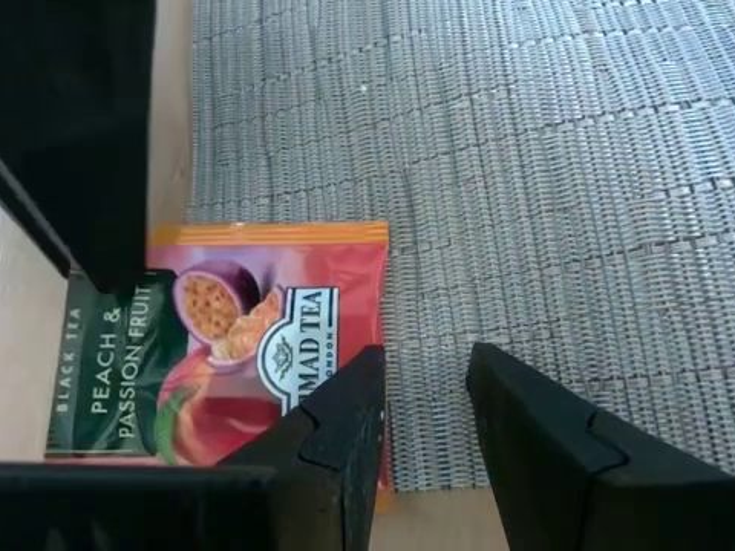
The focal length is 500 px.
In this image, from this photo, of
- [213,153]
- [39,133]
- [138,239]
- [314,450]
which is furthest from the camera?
[213,153]

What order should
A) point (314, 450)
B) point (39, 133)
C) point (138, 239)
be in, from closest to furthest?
point (314, 450) < point (39, 133) < point (138, 239)

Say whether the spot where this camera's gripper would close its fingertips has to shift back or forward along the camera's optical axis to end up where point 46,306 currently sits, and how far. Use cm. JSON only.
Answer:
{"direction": "forward", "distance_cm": 2.3}

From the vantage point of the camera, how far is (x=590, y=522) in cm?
5.7

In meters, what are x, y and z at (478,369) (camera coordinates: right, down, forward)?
(0.021, 0.018, 0.096)

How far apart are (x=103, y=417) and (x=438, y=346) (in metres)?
0.07

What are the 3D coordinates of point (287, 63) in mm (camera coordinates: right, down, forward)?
(-22, -58, 137)

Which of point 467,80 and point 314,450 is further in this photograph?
point 467,80

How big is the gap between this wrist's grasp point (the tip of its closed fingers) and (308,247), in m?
0.04

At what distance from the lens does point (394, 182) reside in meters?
0.12

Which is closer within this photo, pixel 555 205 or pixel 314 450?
pixel 314 450

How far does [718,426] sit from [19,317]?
16.7 cm

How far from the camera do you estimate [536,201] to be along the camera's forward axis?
11.2 cm

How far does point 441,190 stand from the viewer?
11.8cm

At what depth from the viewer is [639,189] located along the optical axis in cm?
10.8

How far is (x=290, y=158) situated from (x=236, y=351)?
0.170ft

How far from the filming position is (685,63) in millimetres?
114

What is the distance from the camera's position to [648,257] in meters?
0.10

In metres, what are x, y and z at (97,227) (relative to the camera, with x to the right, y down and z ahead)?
(-0.057, -0.010, 0.104)

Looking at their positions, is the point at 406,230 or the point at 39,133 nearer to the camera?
the point at 39,133

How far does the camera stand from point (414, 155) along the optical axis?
12.2 cm

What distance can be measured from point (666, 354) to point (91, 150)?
121 millimetres

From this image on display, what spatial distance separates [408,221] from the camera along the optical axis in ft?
0.39

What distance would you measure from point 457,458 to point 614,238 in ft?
0.19

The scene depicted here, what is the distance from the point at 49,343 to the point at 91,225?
4.6 centimetres

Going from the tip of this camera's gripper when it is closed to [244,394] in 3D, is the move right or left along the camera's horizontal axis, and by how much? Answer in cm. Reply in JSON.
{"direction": "left", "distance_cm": 3.7}

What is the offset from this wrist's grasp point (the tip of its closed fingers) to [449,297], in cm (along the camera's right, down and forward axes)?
(0.8, -1.6, 0.1)
